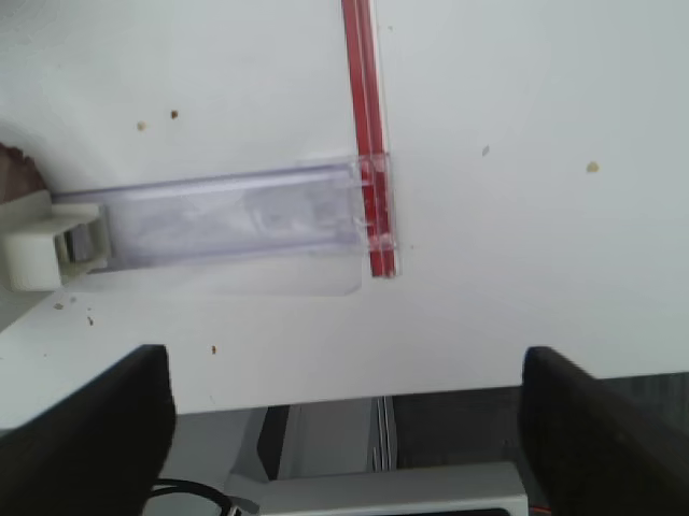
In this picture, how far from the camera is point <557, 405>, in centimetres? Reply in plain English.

The depth of point <557, 405> is 10.0 centimetres.

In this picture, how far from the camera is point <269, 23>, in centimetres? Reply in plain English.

The depth of point <269, 23> is 19.5 centimetres.

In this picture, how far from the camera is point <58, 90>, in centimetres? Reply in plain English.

The depth of point <58, 90> is 20.3 centimetres.

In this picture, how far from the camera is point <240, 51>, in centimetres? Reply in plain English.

The depth of point <240, 51> is 19.8 centimetres.

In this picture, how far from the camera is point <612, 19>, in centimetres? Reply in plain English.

The depth of point <612, 19> is 19.3 centimetres.

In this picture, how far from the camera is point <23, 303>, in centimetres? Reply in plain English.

The depth of point <23, 303> is 18.2 centimetres.

